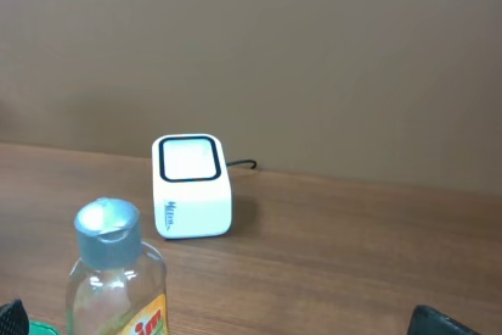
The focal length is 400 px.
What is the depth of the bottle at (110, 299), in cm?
20.8
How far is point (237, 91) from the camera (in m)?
0.604
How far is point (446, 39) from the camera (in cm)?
50.4
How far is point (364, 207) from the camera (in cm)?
53.4
